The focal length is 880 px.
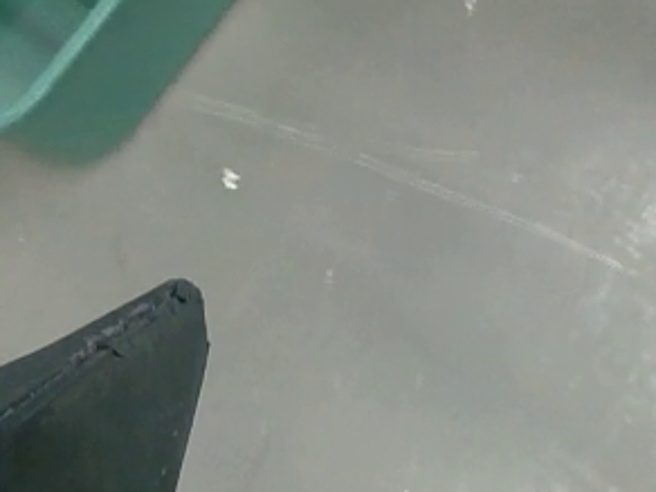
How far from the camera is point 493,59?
32.7cm

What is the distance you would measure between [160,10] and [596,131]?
0.525ft

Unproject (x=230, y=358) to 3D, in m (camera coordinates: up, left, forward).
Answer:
(-0.039, 0.033, 0.321)

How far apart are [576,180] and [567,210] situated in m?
0.012

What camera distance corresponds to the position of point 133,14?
0.269 metres

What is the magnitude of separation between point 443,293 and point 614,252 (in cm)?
6.4

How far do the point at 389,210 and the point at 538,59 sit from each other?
81 millimetres

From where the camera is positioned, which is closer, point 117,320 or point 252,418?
point 117,320

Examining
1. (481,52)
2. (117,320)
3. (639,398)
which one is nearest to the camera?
(117,320)

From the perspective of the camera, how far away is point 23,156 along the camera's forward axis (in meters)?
0.342

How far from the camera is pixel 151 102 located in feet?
1.080

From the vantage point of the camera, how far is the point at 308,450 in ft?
1.027

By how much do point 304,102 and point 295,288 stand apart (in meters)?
0.070

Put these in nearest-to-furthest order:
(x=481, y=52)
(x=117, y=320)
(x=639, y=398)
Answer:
(x=117, y=320)
(x=639, y=398)
(x=481, y=52)

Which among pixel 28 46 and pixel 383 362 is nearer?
pixel 383 362

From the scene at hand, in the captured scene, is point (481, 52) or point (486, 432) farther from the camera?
point (481, 52)

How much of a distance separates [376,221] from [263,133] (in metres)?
0.054

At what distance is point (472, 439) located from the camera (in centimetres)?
30.6

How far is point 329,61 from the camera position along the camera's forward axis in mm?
334

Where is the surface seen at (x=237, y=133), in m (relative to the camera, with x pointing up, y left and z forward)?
(0.042, 0.033, 0.334)

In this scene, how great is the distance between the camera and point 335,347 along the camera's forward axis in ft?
1.041

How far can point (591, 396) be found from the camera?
0.996 ft

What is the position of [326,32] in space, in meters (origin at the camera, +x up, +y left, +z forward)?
(0.082, 0.000, 0.336)
